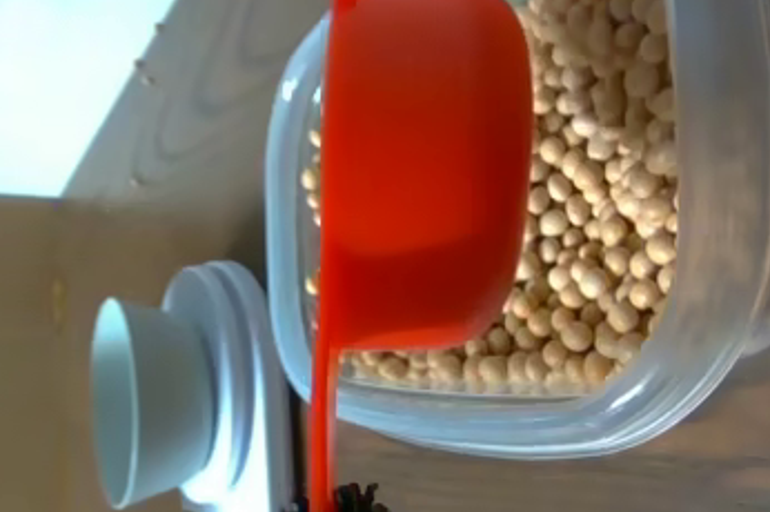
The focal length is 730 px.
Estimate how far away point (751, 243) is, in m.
0.104
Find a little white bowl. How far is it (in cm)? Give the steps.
Position in the image: (154, 395)
Opposite edges: (153, 310), (153, 495)
Span in the image = 495 - 310 = 185 px
Real span ≈ 9.9 cm
Depth = focal length · real span / span in the image = 730 · 9.9 / 185 = 39.1 cm
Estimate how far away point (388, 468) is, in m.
0.311
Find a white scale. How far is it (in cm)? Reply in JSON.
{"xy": [239, 493], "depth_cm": 40.6}
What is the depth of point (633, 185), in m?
0.148
